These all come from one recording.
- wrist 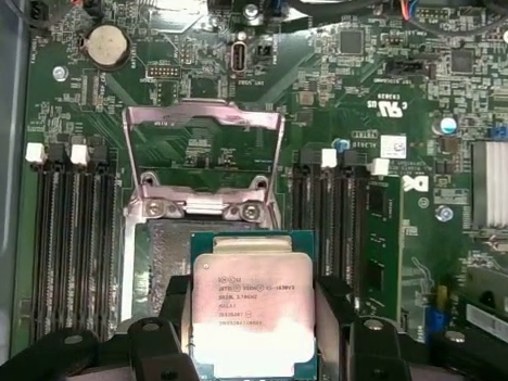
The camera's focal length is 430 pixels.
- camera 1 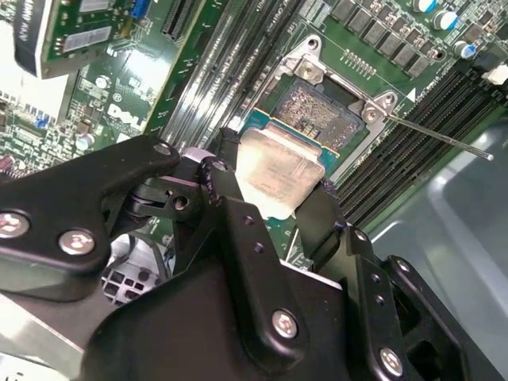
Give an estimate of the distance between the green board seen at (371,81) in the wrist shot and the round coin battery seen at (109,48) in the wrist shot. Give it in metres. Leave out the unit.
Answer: 0.133
